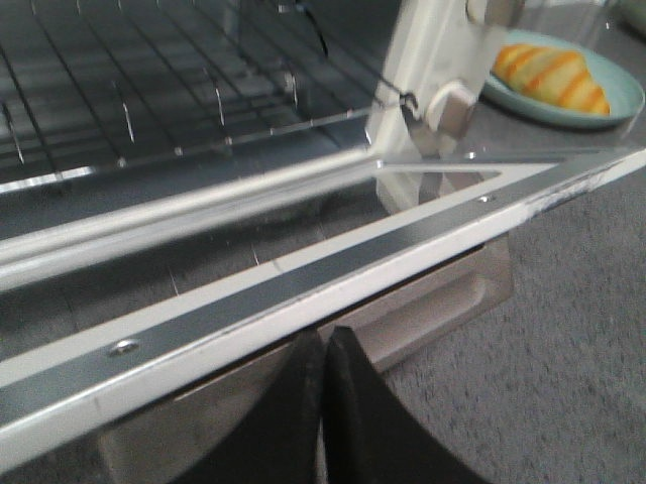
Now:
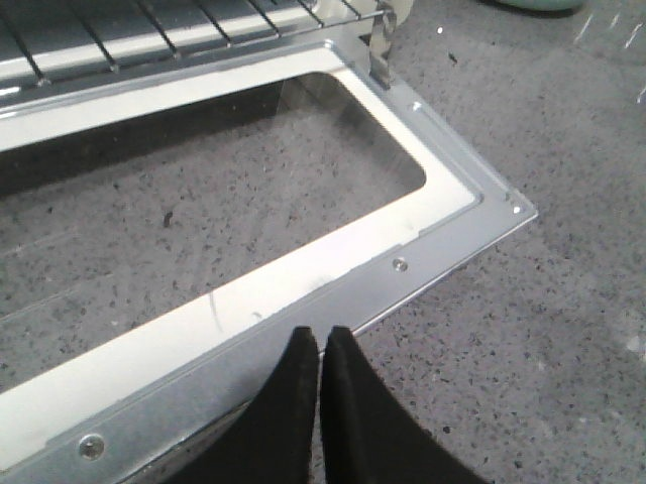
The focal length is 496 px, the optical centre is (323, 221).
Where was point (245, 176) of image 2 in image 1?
hidden
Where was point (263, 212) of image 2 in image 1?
hidden
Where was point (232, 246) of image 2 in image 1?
hidden
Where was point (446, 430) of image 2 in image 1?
out of view
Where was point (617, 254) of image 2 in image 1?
out of view
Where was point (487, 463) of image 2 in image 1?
out of view
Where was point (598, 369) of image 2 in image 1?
out of view
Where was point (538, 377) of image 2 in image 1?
out of view
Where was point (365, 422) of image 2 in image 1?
on the gripper
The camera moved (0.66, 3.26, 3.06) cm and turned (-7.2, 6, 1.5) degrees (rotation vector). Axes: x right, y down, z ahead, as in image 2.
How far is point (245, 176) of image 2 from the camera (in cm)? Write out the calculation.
In image 1: hidden, so can't triangulate
Depth by eye ≈ 25.0 cm
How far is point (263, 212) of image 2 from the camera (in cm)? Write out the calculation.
In image 1: hidden, so can't triangulate
Depth by eye ≈ 23.8 cm
